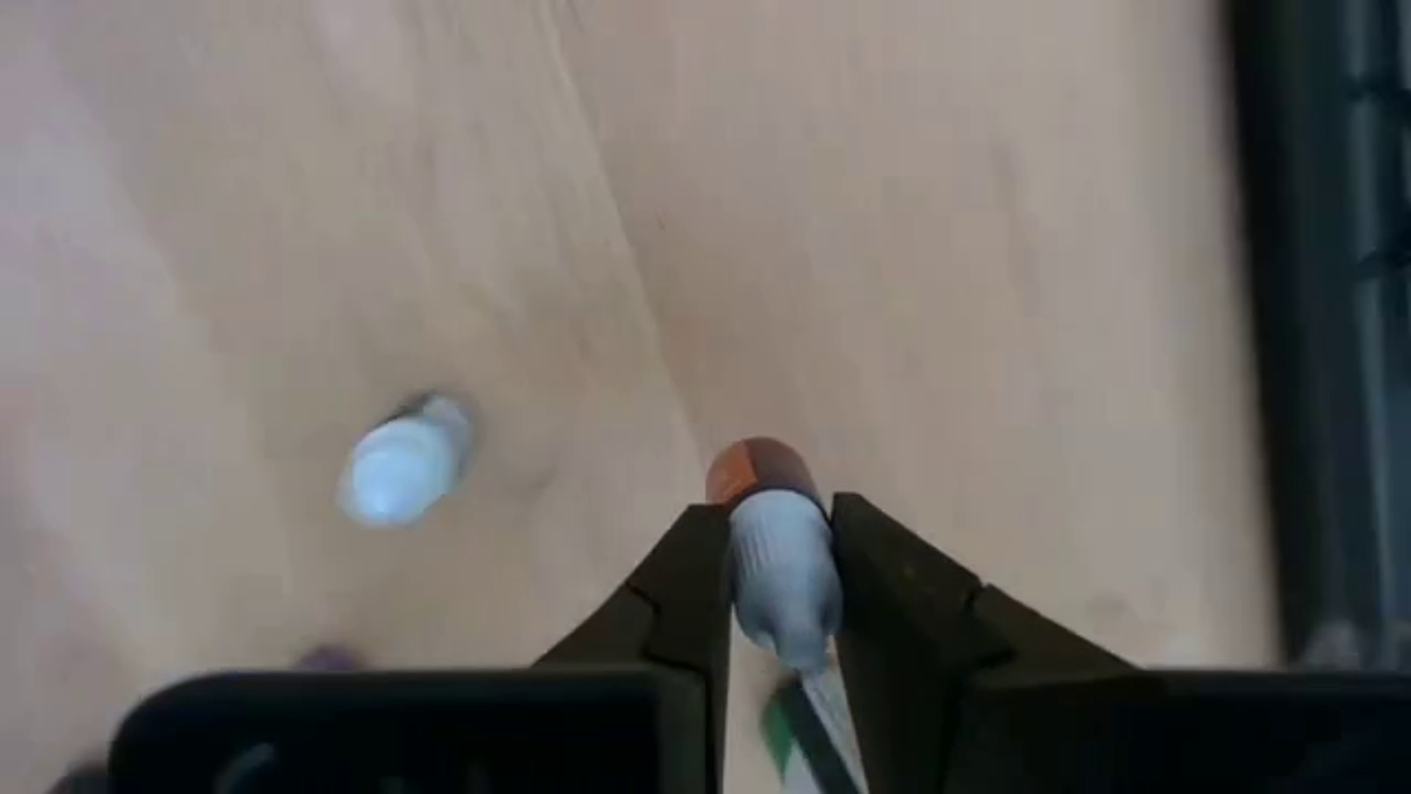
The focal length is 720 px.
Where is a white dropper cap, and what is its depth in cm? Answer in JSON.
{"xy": [408, 455], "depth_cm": 14.5}
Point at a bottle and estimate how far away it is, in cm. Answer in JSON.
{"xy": [785, 585], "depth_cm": 9.1}
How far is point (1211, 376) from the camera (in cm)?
22.3
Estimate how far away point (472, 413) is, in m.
0.177
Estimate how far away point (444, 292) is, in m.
0.170
